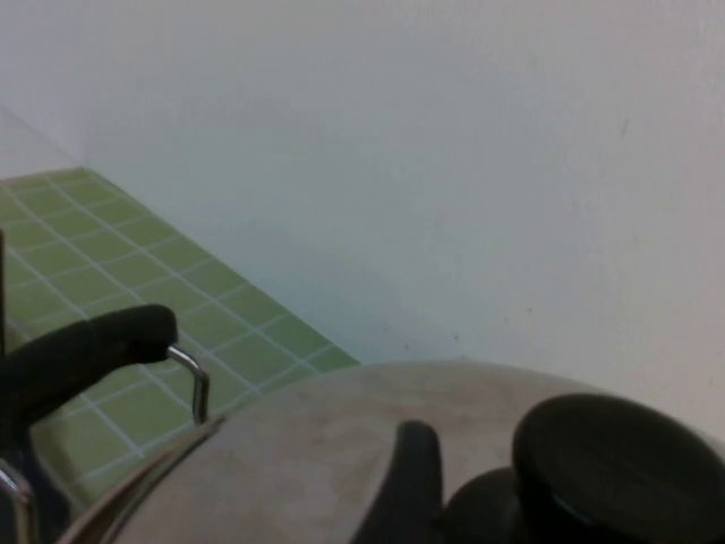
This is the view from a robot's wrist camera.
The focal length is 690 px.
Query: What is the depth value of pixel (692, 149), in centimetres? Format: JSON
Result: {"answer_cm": 28.7}
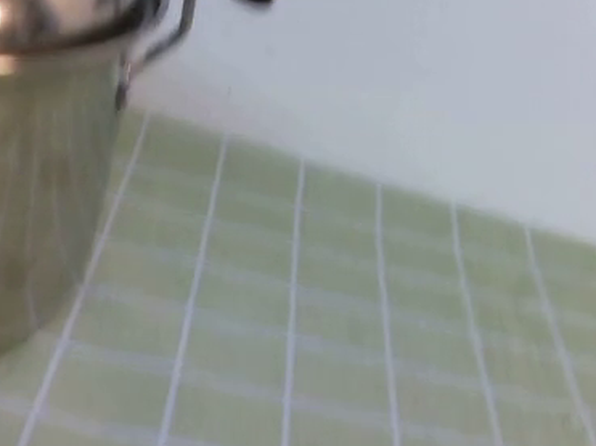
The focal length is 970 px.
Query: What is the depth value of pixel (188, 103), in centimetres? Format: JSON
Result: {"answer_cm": 62.3}
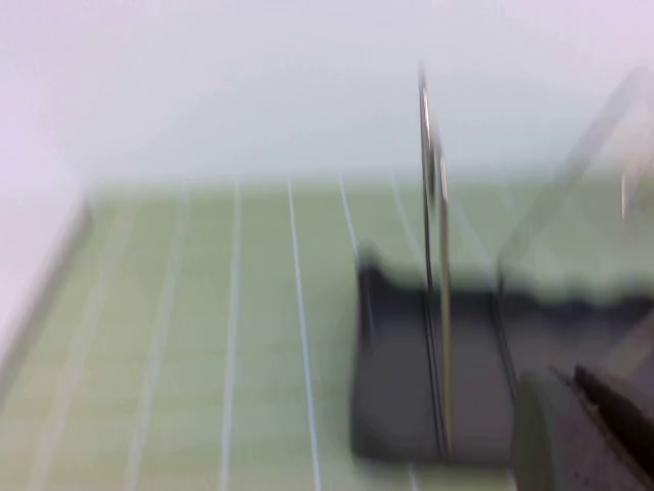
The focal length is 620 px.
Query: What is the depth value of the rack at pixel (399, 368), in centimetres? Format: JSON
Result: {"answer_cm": 41.3}
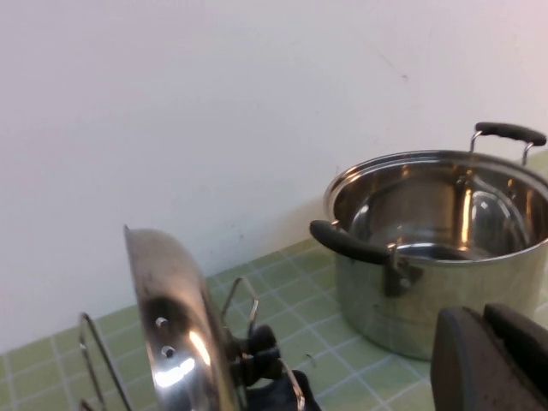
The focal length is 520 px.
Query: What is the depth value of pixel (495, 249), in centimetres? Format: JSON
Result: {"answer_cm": 60.5}
